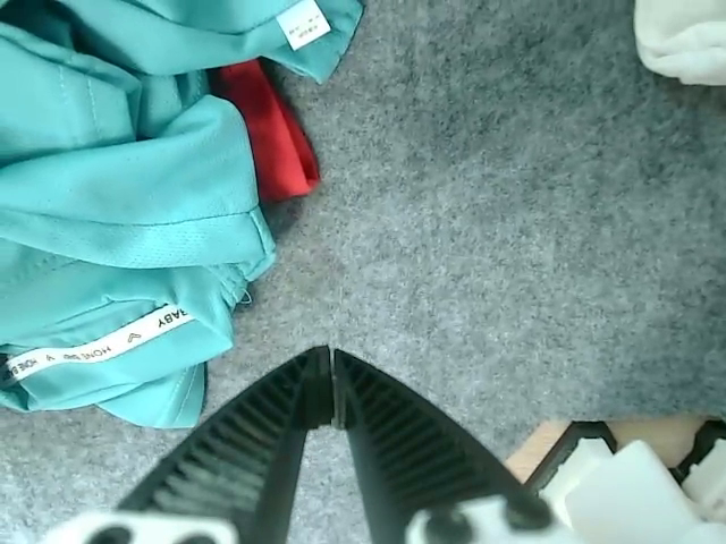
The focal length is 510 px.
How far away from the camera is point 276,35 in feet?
0.54

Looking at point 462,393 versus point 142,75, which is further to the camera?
point 462,393

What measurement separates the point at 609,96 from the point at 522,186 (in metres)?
0.04

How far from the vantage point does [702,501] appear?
0.712 ft

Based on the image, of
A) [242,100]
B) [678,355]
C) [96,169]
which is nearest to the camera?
[96,169]

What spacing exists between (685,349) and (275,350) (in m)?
0.17

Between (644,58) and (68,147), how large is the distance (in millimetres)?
183

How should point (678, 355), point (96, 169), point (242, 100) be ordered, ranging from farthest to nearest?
point (678, 355), point (242, 100), point (96, 169)

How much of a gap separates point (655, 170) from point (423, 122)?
86 millimetres

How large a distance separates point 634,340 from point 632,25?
0.12 metres

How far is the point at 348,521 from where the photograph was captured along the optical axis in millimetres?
257

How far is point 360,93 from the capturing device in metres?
0.19

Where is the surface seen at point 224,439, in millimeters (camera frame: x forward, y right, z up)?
(97, -26, -31)

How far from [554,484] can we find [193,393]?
166 mm

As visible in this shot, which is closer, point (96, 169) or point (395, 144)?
point (96, 169)

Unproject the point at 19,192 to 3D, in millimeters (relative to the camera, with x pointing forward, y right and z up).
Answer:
(146, -97, 23)

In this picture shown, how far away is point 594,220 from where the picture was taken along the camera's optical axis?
19.5 cm

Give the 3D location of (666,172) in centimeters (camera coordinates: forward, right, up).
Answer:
(18.8, 11.1, 3.7)

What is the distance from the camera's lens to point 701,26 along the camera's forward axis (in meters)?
0.16

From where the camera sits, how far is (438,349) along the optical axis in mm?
218

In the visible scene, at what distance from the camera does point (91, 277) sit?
0.598 ft

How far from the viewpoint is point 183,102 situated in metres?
0.17
